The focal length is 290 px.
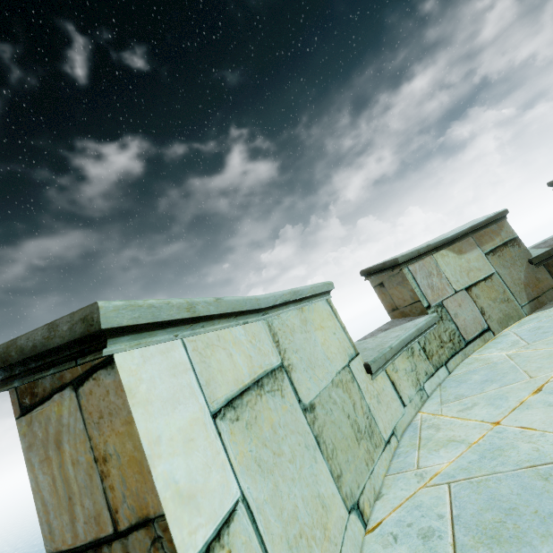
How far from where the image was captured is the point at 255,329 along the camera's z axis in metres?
1.68

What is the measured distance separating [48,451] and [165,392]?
0.44 m

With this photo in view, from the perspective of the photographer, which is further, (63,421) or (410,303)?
(410,303)

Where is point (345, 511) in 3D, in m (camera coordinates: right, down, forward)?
(0.37, 1.25, 1.53)

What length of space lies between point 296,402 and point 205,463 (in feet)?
2.67

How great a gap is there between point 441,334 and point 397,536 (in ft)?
8.15

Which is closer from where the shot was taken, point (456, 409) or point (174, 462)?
point (174, 462)

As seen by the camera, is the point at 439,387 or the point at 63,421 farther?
the point at 439,387

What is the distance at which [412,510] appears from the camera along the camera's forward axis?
1559mm

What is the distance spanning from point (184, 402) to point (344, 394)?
1423mm

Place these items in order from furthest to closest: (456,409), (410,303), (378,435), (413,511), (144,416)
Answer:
(410,303), (456,409), (378,435), (413,511), (144,416)

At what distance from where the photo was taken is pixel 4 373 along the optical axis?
1.05 m

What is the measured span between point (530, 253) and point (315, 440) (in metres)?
4.43

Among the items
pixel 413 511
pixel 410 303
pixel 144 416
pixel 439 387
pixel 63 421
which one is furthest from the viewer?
pixel 410 303

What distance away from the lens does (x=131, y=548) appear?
2.62 feet

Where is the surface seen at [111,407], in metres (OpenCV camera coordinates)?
(-0.48, 0.39, 0.85)

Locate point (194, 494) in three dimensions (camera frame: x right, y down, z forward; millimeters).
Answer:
(-240, 644, 852)

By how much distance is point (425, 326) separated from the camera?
3.23m

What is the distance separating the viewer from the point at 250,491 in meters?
1.04

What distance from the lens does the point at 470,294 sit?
380 centimetres

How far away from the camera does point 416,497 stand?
1.64m

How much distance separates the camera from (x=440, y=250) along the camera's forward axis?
395 centimetres

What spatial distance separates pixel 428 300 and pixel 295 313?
225cm
